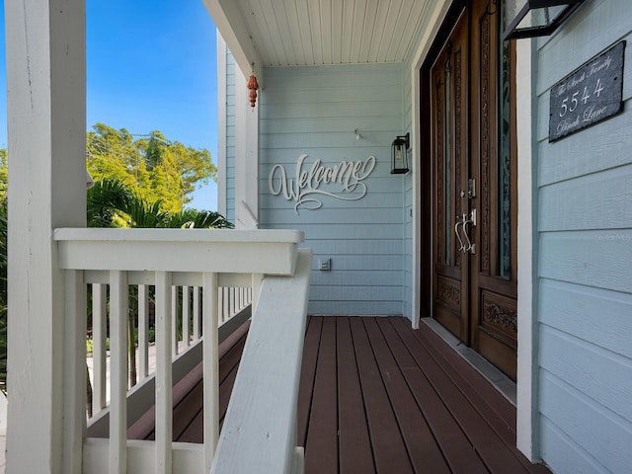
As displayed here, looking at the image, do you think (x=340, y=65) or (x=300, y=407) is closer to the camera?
(x=300, y=407)

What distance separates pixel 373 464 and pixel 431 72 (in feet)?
9.65

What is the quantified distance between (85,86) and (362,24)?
257 centimetres

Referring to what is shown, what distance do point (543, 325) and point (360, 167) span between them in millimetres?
2524

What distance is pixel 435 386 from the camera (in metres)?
1.73

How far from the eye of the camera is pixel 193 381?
5.88 ft

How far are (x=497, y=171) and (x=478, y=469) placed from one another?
1335 mm

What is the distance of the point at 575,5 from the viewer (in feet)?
3.12

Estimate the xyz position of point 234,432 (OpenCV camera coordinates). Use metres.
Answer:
(-0.14, 0.33, 0.54)

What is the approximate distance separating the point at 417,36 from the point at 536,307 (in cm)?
267

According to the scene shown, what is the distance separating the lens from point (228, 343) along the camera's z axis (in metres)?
2.41

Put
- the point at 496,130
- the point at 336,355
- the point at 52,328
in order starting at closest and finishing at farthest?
the point at 52,328, the point at 496,130, the point at 336,355

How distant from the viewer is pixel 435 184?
2.71 meters

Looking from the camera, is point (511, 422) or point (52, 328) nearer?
point (52, 328)

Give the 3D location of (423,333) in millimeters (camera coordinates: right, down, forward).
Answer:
(885, 795, 2641)

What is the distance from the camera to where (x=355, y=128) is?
3.40m

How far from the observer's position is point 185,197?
506 inches

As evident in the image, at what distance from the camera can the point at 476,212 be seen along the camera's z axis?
1891 millimetres

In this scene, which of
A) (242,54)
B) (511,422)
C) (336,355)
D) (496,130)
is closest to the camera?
(511,422)

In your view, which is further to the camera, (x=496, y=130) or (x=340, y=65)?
(x=340, y=65)

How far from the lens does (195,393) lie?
1.67 metres

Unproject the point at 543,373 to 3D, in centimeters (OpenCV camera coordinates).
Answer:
(79, 47, 111)

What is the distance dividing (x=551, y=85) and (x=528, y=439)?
124cm
